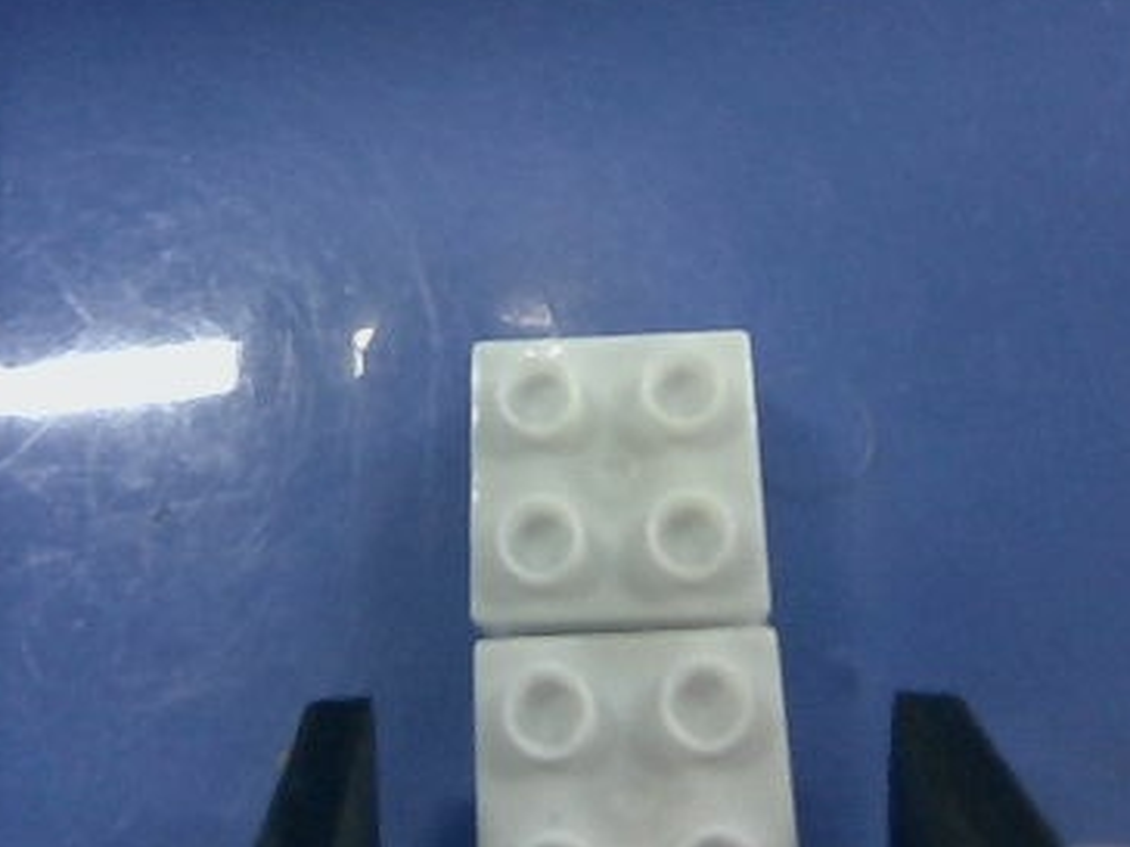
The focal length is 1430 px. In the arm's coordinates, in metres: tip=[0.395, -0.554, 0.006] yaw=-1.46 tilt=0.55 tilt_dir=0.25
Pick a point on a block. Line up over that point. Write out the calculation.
Block: at (631, 749)
Spot straight below the gripper: (634, 783)
Offset right in the image ≈ 0.000 m
Offset up in the image ≈ 0.002 m
Image right, in the arm's axes = (cos(yaw), sin(yaw)) = (cos(-1.46), sin(-1.46)) = (0.111, -0.994)
Image up, in the arm's axes = (-sin(yaw), cos(yaw)) = (0.994, 0.111)
Move = offset right × image right + offset up × image up = 0.000 × (0.111, -0.994) + 0.002 × (0.994, 0.111) = (0.002, 0.000) m
New position = tip + move = (0.395, -0.554) + (0.002, 0.000) = (0.397, -0.554) m
Length of the move = √(0.002² + 0.000²) = 0.002 m
Already lined up (within 0.02 m)? 0.002 < 0.02, so yes
